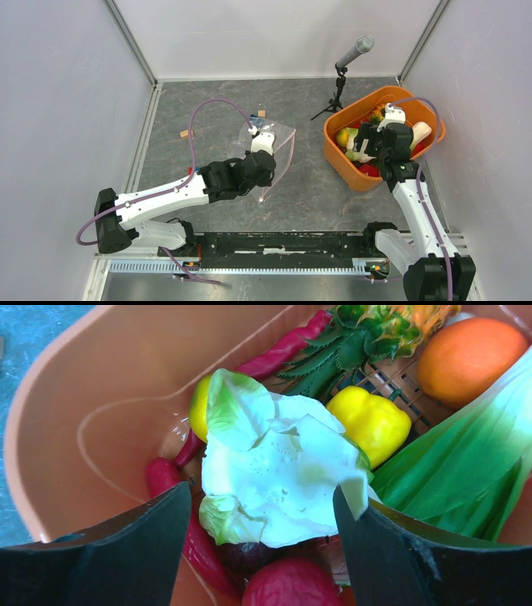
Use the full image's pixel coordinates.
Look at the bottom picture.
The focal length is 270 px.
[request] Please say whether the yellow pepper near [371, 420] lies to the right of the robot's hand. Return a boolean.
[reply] true
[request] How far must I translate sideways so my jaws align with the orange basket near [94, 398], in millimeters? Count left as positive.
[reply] 121
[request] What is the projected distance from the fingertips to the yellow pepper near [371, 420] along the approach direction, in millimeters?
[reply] 68
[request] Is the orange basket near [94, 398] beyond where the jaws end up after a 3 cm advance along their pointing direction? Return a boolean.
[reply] true
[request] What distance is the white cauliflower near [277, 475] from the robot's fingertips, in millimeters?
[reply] 18
